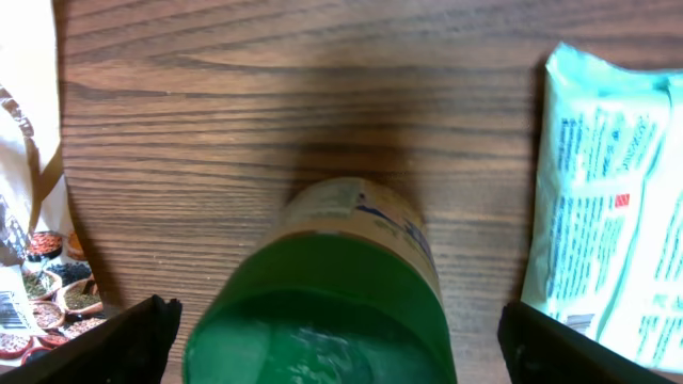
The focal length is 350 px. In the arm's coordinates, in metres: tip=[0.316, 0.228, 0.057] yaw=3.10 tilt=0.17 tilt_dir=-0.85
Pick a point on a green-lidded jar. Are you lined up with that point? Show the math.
Green-lidded jar: pixel (323, 315)
Going straight down, the gripper lands at: (355, 226)
Offset right in the picture ≈ -0.001 m
Offset up in the picture ≈ 0.017 m (measured parallel to the ground, though from here the point appears below the landing spot)
Picture right, in the arm's axes = (cos(yaw), sin(yaw)) = (cos(3.10), sin(3.10)) = (-0.999, 0.042)
Picture up, in the arm's axes = (-sin(yaw), cos(yaw)) = (-0.042, -0.999)
Move = offset right × picture right + offset up × picture up = -0.001 × (-0.999, 0.042) + 0.017 × (-0.042, -0.999) = (0.000, -0.017) m
Goal = tip + move = (0.316, 0.228) + (0.000, -0.017) = (0.316, 0.211) m
Length of the move = √(0.000² + (-0.017)²) = 0.017 m
Lined up (within 0.02 m)? 0.017 < 0.02, so yes
